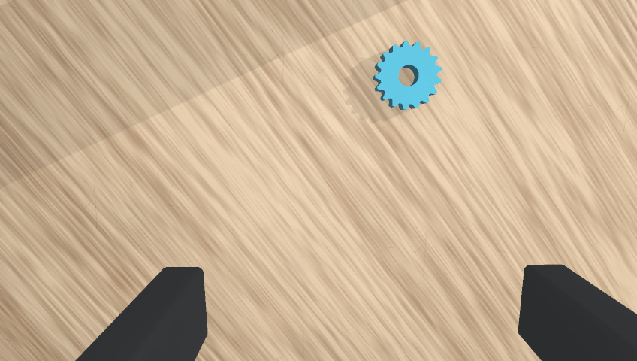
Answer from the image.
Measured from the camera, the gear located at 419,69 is 24.6 cm away.
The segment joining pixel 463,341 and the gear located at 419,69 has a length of 19.7 cm.
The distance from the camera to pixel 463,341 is 28.7 cm.
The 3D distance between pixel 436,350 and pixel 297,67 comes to 22.5 cm.
